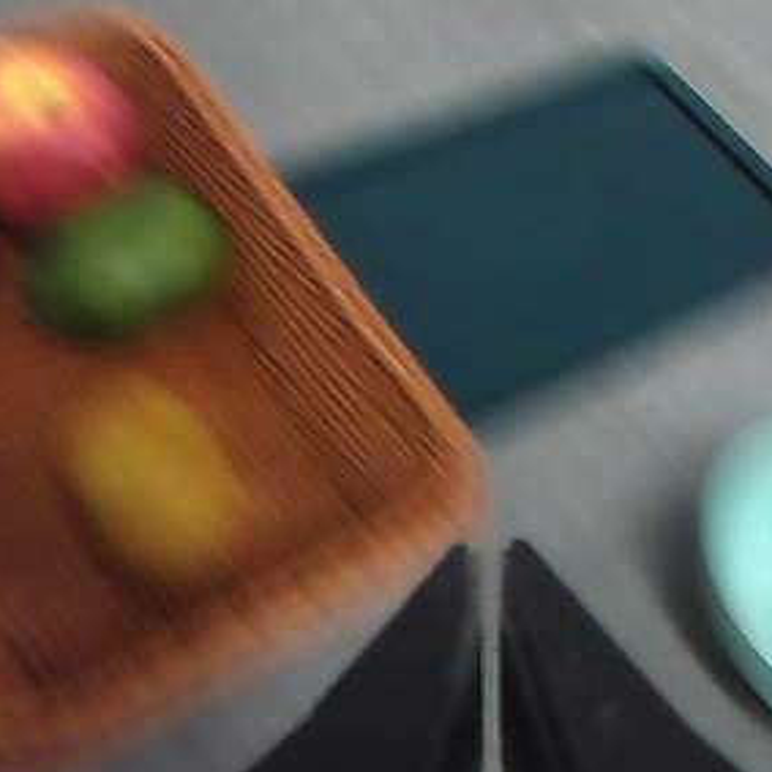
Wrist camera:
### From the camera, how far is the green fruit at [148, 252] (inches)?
19.0

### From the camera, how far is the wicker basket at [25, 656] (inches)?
16.7

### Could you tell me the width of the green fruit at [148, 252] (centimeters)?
4.9

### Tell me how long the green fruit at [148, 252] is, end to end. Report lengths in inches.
3.1

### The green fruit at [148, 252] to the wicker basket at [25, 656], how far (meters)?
0.153

